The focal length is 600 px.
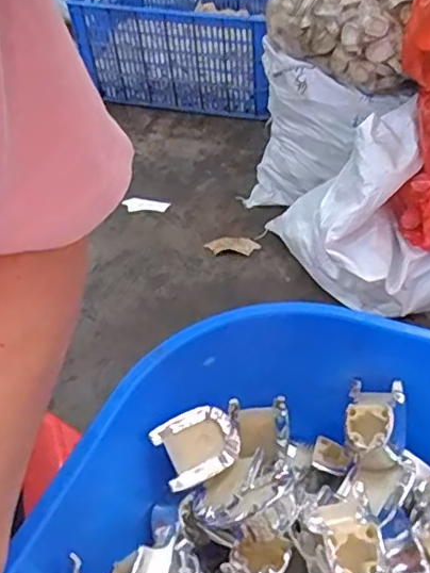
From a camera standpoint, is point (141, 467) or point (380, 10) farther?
point (380, 10)

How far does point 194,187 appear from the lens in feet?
4.915

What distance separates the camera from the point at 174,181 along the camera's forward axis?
151.6cm

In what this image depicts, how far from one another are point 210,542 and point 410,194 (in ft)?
2.843

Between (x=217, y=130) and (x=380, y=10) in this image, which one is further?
(x=217, y=130)

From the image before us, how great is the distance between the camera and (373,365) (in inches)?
15.72

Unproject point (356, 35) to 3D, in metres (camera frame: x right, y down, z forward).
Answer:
(0.269, -0.478, 1.088)

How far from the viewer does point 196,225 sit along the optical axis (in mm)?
1399

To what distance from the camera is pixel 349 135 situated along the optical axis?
1.185 m

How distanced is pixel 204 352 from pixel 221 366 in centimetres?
1.6

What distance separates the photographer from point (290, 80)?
1247 mm

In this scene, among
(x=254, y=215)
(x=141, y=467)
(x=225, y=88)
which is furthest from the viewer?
(x=225, y=88)

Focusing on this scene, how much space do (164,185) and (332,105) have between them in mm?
504

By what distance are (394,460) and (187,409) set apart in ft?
0.439

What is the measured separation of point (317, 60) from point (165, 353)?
965mm

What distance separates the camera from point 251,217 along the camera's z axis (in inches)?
54.79

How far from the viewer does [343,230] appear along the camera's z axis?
1106mm

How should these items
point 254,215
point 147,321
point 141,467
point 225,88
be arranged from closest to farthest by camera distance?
1. point 141,467
2. point 147,321
3. point 254,215
4. point 225,88

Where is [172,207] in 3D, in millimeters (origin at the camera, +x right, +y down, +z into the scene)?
(-102, -193, 1450)

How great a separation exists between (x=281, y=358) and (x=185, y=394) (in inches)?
2.71

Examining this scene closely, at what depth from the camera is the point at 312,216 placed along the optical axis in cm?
121.7

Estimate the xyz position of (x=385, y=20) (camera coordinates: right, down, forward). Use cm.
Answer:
(31.8, -49.4, 105.6)
